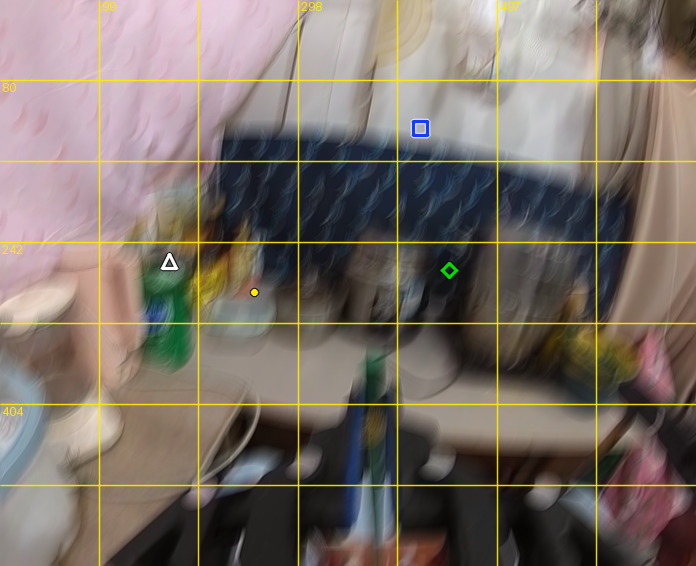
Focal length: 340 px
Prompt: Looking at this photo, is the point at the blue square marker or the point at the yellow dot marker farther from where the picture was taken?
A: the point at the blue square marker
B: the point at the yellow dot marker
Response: A

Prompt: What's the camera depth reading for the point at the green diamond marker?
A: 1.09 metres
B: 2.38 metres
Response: A

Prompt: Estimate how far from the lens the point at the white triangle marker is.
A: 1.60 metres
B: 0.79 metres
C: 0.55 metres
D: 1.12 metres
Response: B

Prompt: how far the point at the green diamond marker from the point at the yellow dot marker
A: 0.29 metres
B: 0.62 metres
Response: B

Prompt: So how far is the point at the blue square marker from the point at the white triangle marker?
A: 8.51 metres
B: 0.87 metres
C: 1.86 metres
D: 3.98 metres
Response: B

